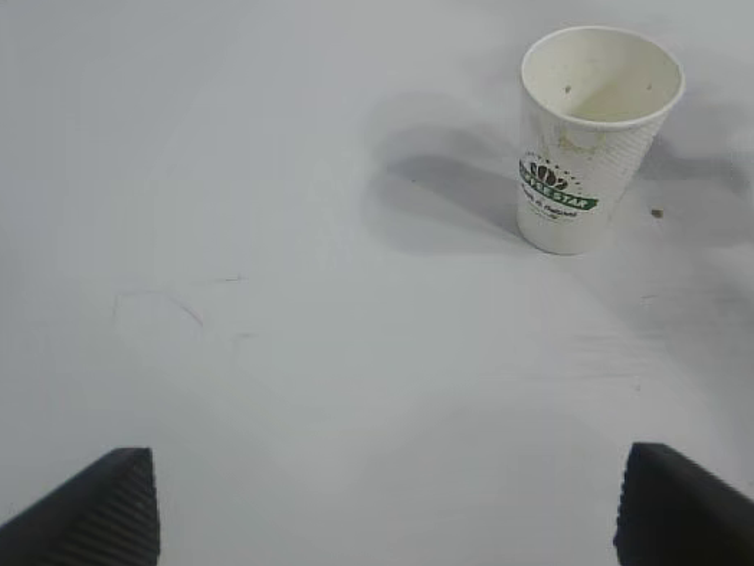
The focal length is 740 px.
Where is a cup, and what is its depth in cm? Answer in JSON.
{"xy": [597, 133], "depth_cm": 38.8}
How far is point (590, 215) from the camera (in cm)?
45.3
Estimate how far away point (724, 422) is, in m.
0.412
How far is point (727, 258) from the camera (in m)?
0.482
